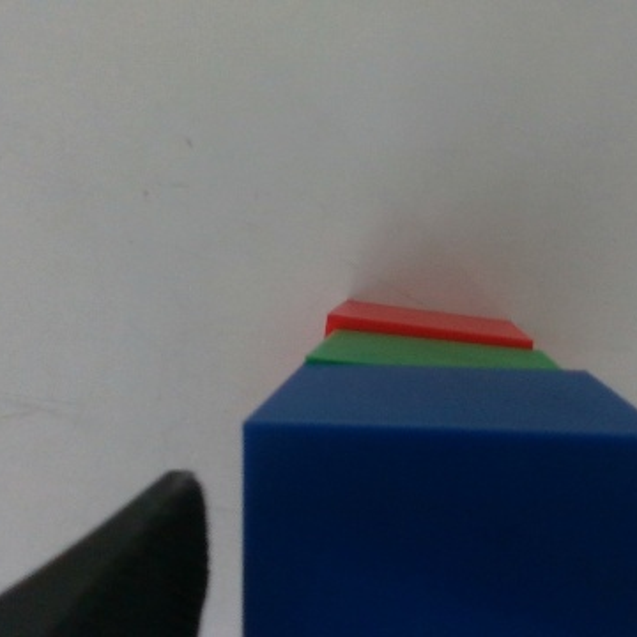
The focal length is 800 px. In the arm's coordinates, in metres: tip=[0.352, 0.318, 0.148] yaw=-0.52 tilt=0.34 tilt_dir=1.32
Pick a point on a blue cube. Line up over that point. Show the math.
Blue cube: at (453, 514)
Spot straight below the gripper: (432, 529)
Offset right in the picture ~ 0.003 m
Offset up in the picture ~ 0.007 m
Picture right, in the arm's axes = (cos(yaw), sin(yaw)) = (cos(-0.52), sin(-0.52)) = (0.868, -0.497)
Picture up, in the arm's axes = (-sin(yaw), cos(yaw)) = (0.497, 0.868)
Move = offset right * picture right + offset up * picture up = 0.003 * (0.868, -0.497) + 0.007 * (0.497, 0.868) = (0.006, 0.005) m
New position = tip + move = (0.352, 0.318) + (0.006, 0.005) = (0.358, 0.323) m
Length of the move = sqrt(0.006**2 + 0.005**2) = 0.008 m
Lined up before moving (within 0.02 m)? 0.008 < 0.02, so yes
